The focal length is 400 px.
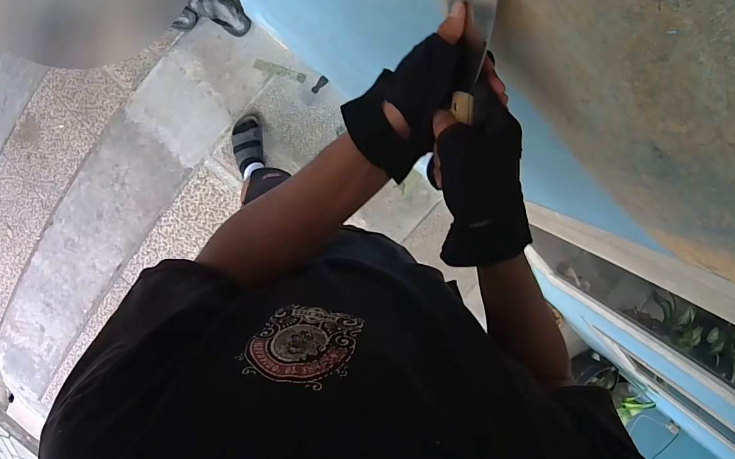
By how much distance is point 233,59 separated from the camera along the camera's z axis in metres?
1.301

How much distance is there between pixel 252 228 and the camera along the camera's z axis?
38.1cm

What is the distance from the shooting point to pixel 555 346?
375mm

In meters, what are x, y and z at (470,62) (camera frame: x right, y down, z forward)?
(0.089, -0.139, 0.309)

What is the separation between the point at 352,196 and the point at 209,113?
3.910 ft

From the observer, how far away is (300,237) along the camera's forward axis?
0.379m

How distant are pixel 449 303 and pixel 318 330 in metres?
0.159

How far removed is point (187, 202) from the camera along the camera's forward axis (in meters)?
1.416

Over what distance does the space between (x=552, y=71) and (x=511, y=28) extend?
5.4 cm

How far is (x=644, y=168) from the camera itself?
315 millimetres

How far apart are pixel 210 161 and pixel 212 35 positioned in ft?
1.573

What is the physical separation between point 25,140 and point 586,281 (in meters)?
2.731

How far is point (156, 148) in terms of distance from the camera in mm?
1331

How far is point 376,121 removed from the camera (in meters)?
0.331

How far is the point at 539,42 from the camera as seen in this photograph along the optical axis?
28.9 cm

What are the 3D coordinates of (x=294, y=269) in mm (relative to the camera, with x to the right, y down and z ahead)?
(-73, 41, 395)

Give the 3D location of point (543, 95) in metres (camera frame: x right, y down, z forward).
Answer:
(0.179, -0.129, 0.356)
